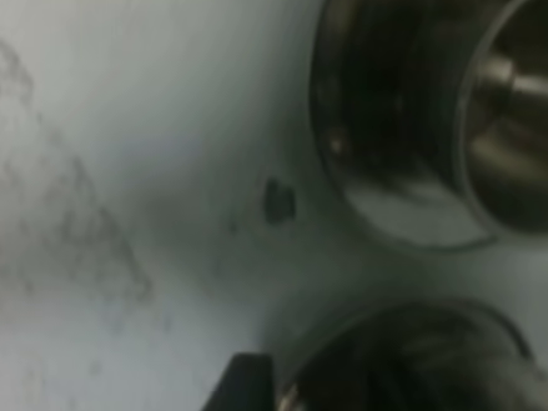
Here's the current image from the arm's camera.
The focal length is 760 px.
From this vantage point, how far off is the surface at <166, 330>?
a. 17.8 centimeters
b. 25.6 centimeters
a
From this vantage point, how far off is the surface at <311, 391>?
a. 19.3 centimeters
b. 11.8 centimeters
a
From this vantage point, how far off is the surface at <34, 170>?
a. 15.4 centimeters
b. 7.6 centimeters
a
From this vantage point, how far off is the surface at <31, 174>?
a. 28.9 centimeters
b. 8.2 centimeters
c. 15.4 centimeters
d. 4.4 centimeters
c
